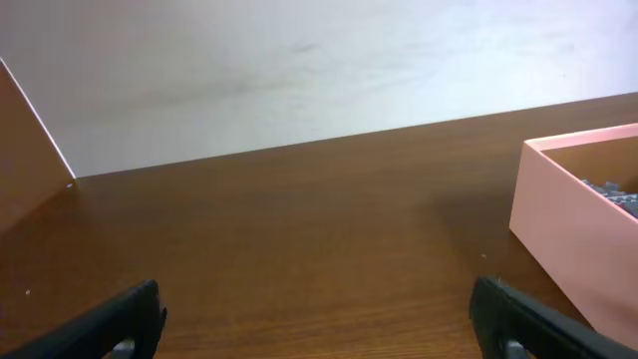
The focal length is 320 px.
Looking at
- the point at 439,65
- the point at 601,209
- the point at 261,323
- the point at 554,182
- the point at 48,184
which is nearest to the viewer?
the point at 601,209

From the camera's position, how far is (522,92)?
58.1 centimetres

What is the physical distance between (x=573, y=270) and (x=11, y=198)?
77.9 cm

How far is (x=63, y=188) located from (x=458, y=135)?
2.489ft

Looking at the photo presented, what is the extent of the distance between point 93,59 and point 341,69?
432 mm

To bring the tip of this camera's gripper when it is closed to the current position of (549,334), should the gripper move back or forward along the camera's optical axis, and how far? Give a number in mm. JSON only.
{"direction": "back", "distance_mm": 31}

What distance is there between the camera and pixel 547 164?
0.260 m

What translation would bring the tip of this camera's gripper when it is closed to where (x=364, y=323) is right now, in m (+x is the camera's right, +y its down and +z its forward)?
(0.038, 0.090, 0.182)

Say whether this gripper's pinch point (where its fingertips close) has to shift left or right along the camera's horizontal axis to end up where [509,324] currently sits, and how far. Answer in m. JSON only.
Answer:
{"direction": "right", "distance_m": 0.046}

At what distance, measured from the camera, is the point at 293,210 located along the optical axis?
1.442ft

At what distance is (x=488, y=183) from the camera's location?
417mm

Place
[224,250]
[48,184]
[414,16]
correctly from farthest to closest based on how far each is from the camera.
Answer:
[48,184] > [414,16] > [224,250]

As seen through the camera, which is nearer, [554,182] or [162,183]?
[554,182]

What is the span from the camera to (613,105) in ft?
1.799

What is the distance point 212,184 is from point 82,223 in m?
0.208

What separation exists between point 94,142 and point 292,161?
1.320 ft

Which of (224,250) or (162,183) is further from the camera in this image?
(162,183)

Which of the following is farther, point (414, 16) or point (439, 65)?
point (439, 65)

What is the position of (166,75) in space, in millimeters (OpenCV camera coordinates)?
(-272, -185, 568)

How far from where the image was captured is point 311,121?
0.607 meters

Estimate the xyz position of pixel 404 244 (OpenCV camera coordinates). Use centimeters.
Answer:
(9.0, 7.0, 35.1)

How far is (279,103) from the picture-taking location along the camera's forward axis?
1.941 ft

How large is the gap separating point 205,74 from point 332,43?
22.7 centimetres

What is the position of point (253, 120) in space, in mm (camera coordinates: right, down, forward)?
(-126, -113, 607)

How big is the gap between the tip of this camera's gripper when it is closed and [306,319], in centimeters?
21.7

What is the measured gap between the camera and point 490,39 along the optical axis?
540mm

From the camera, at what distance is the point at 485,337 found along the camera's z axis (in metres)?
0.088
